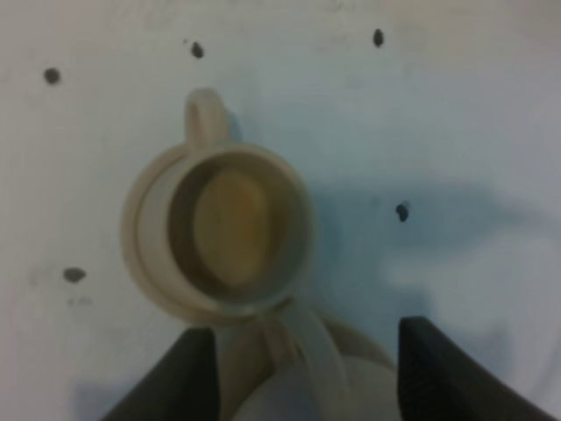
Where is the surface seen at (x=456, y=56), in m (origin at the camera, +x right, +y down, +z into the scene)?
(0.084, -0.075, 0.260)

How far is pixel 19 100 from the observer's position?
0.603 feet

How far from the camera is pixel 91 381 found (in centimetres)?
18.9

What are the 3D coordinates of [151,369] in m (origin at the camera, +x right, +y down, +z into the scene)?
(-0.048, 0.058, 0.196)

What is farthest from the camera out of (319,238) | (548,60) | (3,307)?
(548,60)

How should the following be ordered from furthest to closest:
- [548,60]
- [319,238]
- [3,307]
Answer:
[548,60], [319,238], [3,307]

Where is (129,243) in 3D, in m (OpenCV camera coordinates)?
(-0.055, 0.011, 0.192)

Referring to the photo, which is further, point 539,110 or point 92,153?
point 539,110

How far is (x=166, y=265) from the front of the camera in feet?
0.55

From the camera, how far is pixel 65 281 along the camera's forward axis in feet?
0.61

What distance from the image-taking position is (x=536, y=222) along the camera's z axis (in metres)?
0.28

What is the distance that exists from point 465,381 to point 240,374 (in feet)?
0.41

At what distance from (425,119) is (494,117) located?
44mm

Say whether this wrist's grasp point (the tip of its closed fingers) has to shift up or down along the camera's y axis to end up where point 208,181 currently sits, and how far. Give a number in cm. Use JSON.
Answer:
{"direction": "up", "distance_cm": 4.1}

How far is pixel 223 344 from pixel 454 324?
11.7cm

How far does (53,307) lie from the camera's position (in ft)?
0.60

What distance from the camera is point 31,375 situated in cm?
18.1

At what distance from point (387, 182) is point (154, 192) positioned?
4.16 inches

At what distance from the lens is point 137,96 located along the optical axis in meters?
0.20

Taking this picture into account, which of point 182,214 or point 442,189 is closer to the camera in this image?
point 182,214

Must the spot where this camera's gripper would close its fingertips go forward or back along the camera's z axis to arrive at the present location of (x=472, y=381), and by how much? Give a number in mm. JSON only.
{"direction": "back", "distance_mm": 32}

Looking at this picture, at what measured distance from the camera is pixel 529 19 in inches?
11.11

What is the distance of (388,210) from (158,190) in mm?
106

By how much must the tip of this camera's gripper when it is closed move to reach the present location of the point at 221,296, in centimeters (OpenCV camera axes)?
(-2.4, 0.0, 6.8)

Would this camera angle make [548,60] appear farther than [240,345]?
Yes

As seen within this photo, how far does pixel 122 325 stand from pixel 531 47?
24.3cm

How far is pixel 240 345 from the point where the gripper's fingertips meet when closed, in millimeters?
86
